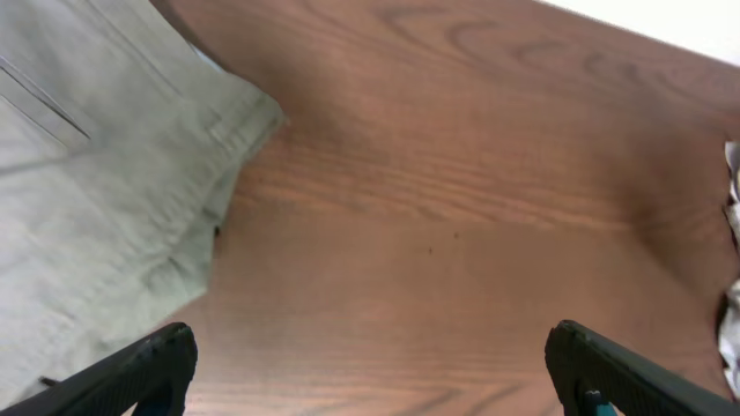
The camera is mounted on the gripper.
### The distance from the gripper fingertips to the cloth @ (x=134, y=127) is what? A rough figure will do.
The gap between the jaw tips and the cloth @ (x=134, y=127) is about 21cm.

